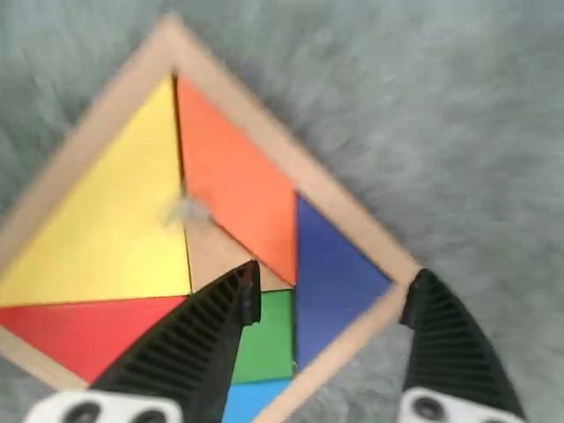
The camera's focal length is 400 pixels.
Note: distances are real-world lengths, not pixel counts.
Query: How much is the distance from pixel (429, 315) to pixel (313, 309)? Reply in plain English.
Result: Just about 53 mm.
Query: Which is the more faraway one, pixel (86, 31) or pixel (313, 309)? Reply in plain English.
Result: Pixel (313, 309), I'd say.
Query: Tell me: pixel (486, 218) or pixel (429, 315), which is nearer the camera? Reply in plain English.
Result: pixel (429, 315)
Query: Can you tell how far pixel (40, 251) is from the camera? Reply in plain English.
Result: Estimated at 129 mm.
Query: Quick one: depth of pixel (434, 76)? Reply in plain English.
Result: Maybe 131 mm.
